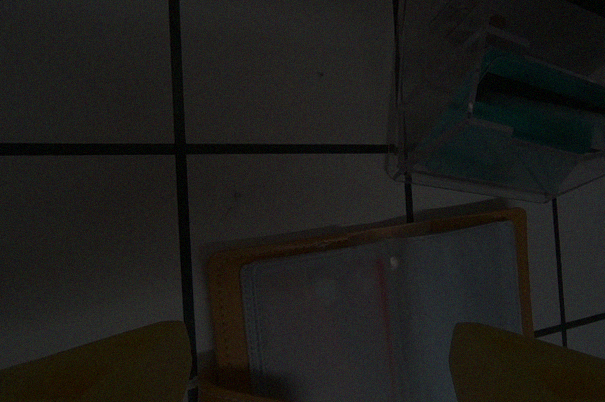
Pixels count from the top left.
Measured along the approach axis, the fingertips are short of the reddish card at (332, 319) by 5.6 cm.
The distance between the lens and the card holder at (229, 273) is 15.1 cm.
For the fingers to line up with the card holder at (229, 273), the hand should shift 3.3 cm to the left.
